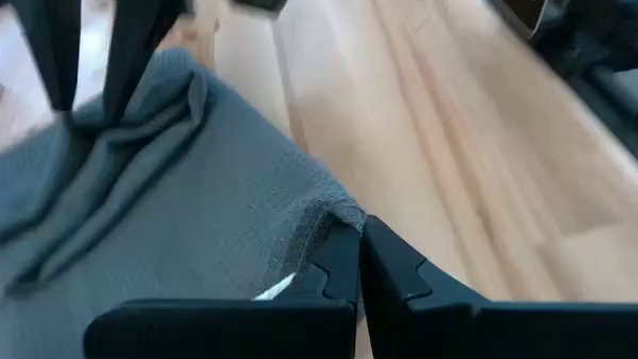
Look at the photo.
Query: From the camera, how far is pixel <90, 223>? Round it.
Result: 8 inches
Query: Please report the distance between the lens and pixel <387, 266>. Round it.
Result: 3 inches
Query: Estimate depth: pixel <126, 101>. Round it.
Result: 7 inches
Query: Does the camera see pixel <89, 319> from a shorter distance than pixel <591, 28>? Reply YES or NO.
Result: NO
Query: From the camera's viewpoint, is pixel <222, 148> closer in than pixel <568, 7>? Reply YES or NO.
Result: NO
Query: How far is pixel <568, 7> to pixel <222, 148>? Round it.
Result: 7 inches
